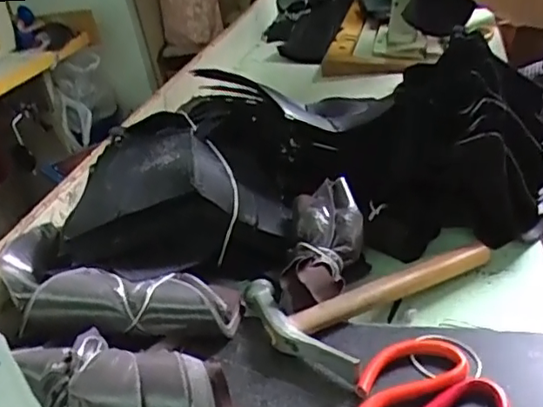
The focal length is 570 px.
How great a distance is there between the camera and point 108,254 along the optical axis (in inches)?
21.32

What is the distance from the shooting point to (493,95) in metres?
0.576

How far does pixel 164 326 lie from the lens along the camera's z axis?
0.483 meters

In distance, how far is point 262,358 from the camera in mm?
474

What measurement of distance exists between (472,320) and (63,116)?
1544 mm

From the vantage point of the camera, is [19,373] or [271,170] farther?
[271,170]

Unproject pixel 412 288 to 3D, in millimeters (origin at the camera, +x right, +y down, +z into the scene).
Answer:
(131, 79, 531)

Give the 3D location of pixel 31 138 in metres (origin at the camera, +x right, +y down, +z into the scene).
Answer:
(-0.756, -0.204, 1.799)

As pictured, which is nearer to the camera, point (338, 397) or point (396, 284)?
point (338, 397)

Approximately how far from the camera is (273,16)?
1.371 meters

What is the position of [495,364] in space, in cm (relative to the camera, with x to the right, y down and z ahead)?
(16.8, 12.1, 42.7)

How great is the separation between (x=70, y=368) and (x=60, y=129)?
1.516 m

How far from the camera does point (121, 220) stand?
1.742 feet

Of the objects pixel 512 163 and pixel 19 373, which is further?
pixel 512 163

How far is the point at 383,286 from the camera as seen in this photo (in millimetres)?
516

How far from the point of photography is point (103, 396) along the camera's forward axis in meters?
0.416

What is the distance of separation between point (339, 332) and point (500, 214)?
9.83 inches

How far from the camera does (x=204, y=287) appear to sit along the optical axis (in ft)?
1.683

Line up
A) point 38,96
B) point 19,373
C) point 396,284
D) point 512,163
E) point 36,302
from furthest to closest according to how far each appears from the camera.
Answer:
point 38,96
point 512,163
point 396,284
point 36,302
point 19,373

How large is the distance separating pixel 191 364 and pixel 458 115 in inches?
13.94

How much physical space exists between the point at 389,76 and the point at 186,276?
0.630 m

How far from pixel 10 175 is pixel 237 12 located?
89.5cm

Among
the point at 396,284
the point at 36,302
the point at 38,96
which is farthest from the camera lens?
the point at 38,96
